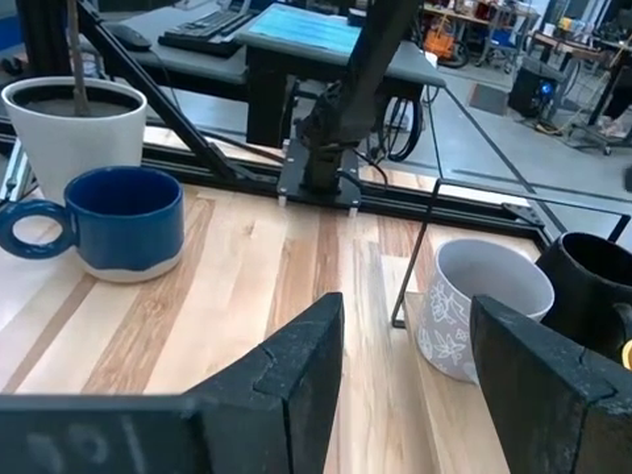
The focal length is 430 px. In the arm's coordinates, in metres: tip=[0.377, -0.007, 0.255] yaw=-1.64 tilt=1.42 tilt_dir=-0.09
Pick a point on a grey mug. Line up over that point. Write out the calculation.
Grey mug: pixel (449, 314)
Where the gripper would land: below the picture
Error right in the picture ~ 0.081 m
Error up in the picture ~ 0.183 m
Picture right, in the arm's axes = (cos(yaw), sin(yaw)) = (cos(-1.64), sin(-1.64)) = (-0.069, -0.998)
Picture up, in the arm's axes = (-sin(yaw), cos(yaw)) = (0.998, -0.069)
Move = error right * picture right + error up * picture up = 0.081 * (-0.069, -0.998) + 0.183 * (0.998, -0.069) = (0.177, -0.093) m
Target = tip + move = (0.377, -0.007) + (0.177, -0.093) = (0.554, -0.100) m
Length of the move = sqrt(0.177**2 + (-0.093)**2) = 0.200 m
Lined up already (within 0.02 m)? 0.200 >= 0.02, so no
